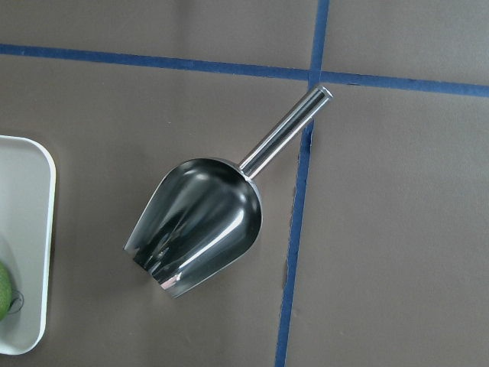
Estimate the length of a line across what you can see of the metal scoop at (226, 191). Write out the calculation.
True size ≈ 23.6 cm
Opposite edges: (147, 271), (328, 91)
Apparent size = √((328 − 147)² + (271 − 91)²) = 255 px
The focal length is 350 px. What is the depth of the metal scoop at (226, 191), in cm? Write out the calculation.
Distance from the camera = focal length × true size ÷ apparent size = 350 × 23.6 ÷ 255 = 32.4 cm
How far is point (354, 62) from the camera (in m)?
0.328
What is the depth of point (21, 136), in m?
0.357
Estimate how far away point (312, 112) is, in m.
0.283
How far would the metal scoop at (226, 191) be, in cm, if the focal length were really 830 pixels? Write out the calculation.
Distance from the camera = focal length × true size ÷ apparent size = 830 × 23.6 ÷ 255 = 76.8 cm
